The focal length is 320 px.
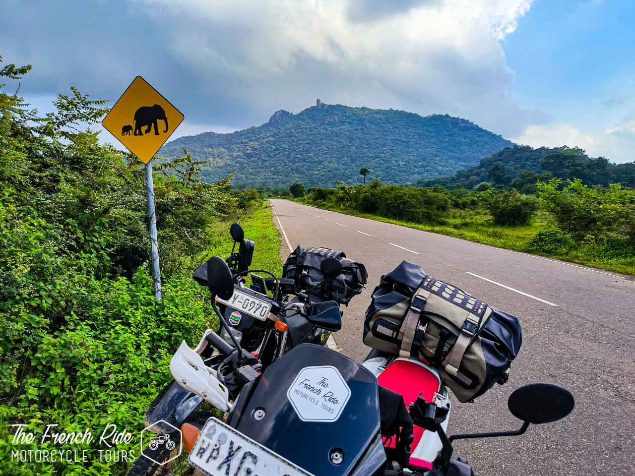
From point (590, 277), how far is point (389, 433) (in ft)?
29.2

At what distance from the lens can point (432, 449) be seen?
5.18 ft

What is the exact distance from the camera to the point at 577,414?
2705 mm

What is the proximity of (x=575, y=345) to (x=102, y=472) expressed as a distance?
4.78 metres

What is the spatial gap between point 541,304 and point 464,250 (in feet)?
18.8

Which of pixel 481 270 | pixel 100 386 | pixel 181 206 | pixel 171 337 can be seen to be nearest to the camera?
pixel 100 386

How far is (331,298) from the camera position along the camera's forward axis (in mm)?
2975

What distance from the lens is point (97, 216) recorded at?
3525 millimetres

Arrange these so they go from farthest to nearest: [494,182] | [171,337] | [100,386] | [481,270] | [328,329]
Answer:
[494,182], [481,270], [171,337], [100,386], [328,329]

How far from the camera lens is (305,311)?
220 cm

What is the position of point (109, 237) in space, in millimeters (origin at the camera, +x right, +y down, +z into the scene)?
(-2237, -8, 3459)

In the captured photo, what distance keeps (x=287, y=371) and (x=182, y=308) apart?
100 inches

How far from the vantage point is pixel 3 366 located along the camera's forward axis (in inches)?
74.9

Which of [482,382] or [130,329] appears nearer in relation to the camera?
[482,382]

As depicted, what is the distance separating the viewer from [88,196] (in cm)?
348

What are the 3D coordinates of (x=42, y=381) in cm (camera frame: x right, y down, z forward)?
(-177, 92, 207)

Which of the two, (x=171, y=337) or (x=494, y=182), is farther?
(x=494, y=182)

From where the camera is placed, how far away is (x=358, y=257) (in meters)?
8.68

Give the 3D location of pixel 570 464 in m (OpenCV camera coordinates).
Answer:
(1.73, 1.54, 2.20)

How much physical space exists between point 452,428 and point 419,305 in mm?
1389

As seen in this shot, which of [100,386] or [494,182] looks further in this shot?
[494,182]

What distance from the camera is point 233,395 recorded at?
1237 millimetres

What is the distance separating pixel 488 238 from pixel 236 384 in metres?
15.3
